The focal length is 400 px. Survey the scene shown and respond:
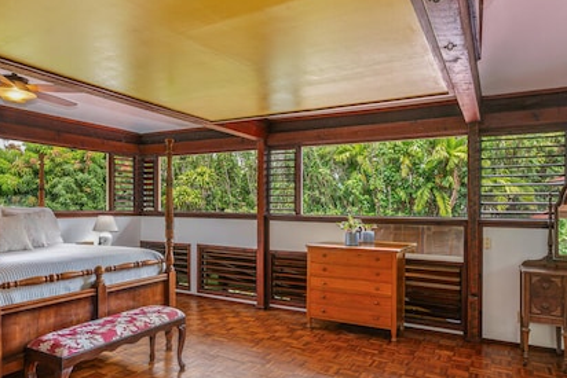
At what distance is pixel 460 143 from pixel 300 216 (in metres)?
2.07

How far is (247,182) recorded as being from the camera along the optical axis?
587cm

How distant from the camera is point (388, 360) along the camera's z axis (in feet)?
10.7

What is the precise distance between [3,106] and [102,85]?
2.44 metres

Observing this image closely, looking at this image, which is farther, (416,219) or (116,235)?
(116,235)

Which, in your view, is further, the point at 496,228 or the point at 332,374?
the point at 496,228

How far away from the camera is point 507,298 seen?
368 cm

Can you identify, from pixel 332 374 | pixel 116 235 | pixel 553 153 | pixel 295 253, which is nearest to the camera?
pixel 332 374

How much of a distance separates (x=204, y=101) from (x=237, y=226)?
7.70 feet

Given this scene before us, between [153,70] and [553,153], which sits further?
[553,153]

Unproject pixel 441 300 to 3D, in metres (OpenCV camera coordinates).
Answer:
(1.60, 1.14, 3.99)

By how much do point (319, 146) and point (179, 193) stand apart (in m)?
2.43

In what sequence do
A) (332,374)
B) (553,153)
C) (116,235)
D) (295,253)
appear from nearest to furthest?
(332,374), (553,153), (295,253), (116,235)

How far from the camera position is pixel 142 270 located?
3475 mm

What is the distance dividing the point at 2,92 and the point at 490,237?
4205 millimetres

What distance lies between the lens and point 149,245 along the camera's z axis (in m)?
6.10

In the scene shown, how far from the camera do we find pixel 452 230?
4019 mm

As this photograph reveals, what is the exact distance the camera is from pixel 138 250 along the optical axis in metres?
3.57

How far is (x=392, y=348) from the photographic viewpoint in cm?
354

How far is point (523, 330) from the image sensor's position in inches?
127

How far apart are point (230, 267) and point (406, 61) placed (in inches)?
149

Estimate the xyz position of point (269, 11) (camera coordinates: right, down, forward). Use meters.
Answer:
(-0.06, -0.74, 1.75)

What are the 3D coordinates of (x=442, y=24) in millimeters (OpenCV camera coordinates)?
(652, -669, 1684)
